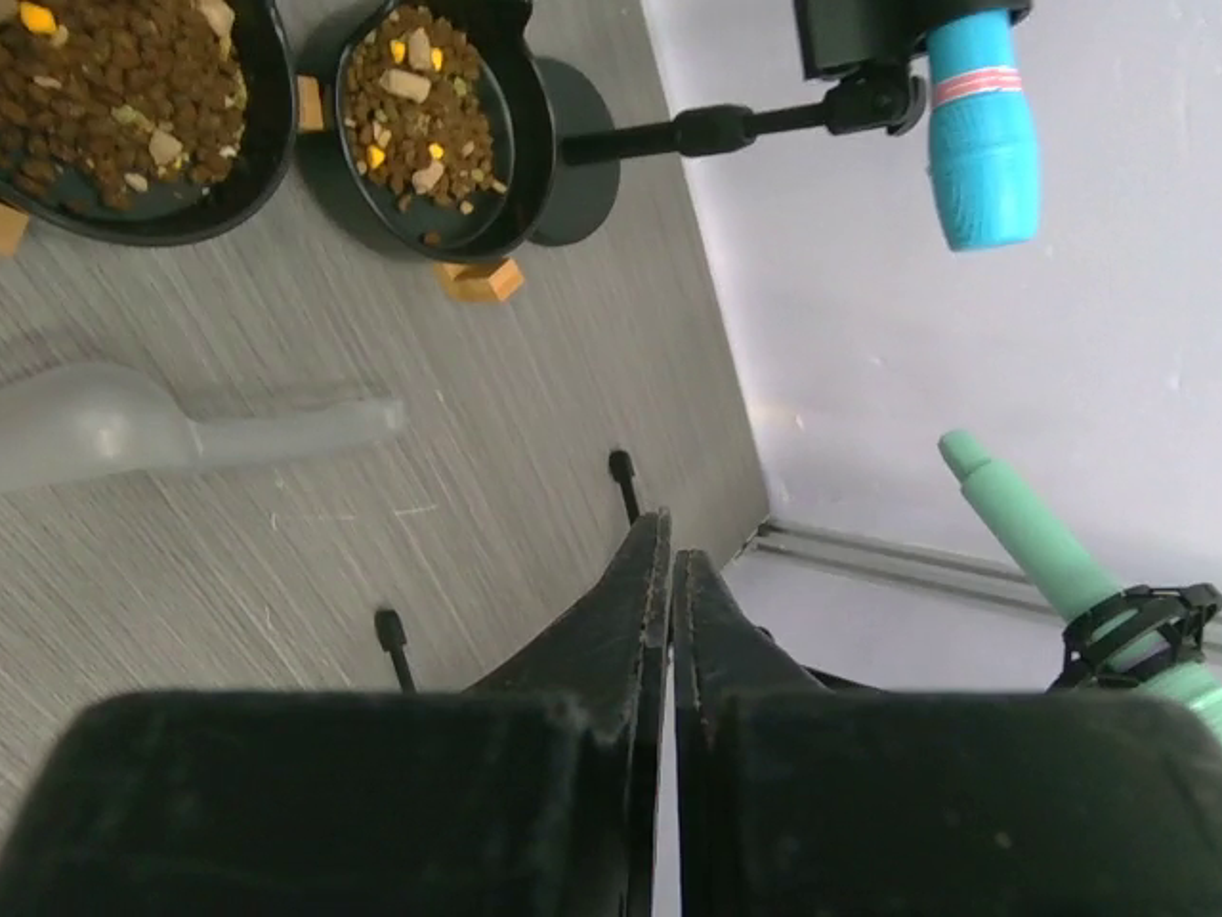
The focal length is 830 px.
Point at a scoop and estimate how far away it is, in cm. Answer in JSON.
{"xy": [86, 421], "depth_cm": 32.8}
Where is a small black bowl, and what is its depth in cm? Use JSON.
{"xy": [480, 234], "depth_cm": 44.3}
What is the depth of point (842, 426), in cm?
71.1
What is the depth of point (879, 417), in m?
0.686
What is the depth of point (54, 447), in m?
0.322
